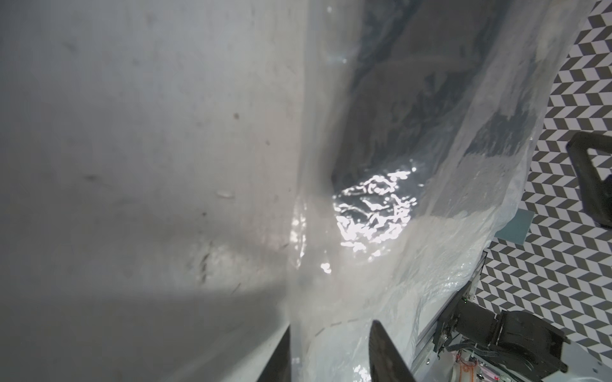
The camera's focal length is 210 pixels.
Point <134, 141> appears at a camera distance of 4.7 centimeters.
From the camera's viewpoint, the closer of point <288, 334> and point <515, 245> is point <288, 334>.
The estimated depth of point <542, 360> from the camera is 29.9 centimeters.
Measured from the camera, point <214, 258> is 6.9 centimeters away.
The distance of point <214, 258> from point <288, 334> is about 4.0 centimeters.
